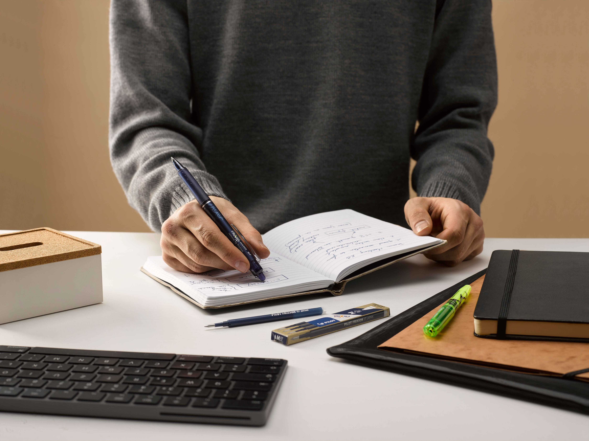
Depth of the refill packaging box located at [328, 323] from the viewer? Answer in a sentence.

The refill packaging box located at [328, 323] appears at a camera distance of 54.6 centimetres.

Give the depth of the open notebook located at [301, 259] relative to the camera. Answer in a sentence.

The distance between the lens and the open notebook located at [301, 259] is 69.5 centimetres.

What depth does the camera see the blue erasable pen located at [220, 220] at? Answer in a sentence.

The photo places the blue erasable pen located at [220, 220] at a depth of 64.0 centimetres.

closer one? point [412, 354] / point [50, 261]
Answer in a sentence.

In this photo, of point [412, 354] and point [50, 261], the one closer to the camera is point [412, 354].

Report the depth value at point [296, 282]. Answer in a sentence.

From the look of it, point [296, 282] is 61.9 centimetres from the camera.

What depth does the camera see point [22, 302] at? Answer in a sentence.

Relative to the camera, point [22, 302] sits at a depth of 56.5 centimetres.

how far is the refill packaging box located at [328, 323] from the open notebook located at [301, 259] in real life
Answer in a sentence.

The estimated distance from the refill packaging box located at [328, 323] to the open notebook located at [301, 259] is 15.6 centimetres.

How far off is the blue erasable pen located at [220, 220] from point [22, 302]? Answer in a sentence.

The real-world distance between point [22, 302] and the blue erasable pen located at [220, 220] is approximately 18.8 centimetres.

